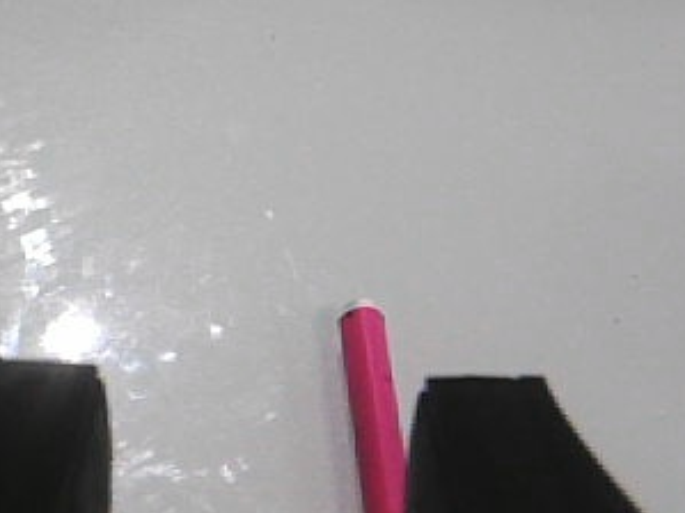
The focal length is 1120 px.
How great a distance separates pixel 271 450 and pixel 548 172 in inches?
6.40

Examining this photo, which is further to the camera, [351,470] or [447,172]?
[447,172]

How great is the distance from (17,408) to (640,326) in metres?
0.334

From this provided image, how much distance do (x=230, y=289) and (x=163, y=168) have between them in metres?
0.058

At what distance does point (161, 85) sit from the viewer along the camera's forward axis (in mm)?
441

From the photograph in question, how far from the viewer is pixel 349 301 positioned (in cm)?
39.8

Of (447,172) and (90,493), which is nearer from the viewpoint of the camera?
(90,493)

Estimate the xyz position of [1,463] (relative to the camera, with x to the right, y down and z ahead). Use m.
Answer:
(-0.030, 0.018, 0.098)

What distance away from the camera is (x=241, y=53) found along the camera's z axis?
0.457 m

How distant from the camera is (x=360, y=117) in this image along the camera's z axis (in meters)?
0.446

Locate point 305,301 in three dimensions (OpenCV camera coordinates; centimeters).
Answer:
(-1.3, 1.6, 39.6)

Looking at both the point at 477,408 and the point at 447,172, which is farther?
the point at 447,172

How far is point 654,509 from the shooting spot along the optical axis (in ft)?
1.221

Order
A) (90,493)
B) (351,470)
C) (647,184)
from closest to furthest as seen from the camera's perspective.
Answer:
(90,493), (351,470), (647,184)

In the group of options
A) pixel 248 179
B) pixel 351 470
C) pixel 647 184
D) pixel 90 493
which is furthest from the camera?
pixel 647 184

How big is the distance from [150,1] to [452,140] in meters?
0.141

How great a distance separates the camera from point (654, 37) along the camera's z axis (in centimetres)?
49.7

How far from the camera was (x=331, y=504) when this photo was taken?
14.01 inches

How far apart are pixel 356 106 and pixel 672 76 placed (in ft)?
0.459

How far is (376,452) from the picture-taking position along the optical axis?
1.166ft

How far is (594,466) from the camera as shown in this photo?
0.102 meters

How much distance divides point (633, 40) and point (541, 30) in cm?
4.0

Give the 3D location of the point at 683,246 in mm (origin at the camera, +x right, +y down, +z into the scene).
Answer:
(128, -4, 434)
